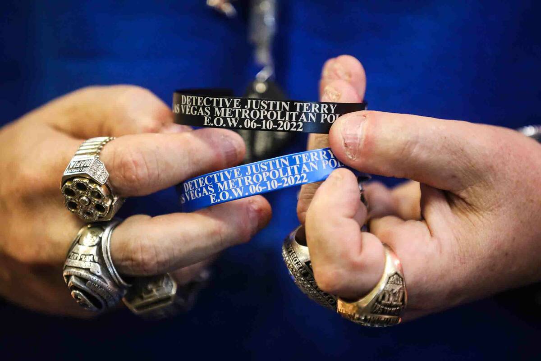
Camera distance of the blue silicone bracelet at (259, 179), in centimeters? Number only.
21.2

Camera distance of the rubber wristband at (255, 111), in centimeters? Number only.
21.5

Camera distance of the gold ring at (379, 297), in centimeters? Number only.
19.8

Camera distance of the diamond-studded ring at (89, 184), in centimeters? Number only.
21.8

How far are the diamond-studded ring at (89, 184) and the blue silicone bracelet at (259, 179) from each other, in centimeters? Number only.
6.9

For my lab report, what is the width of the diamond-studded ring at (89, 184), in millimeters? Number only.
20

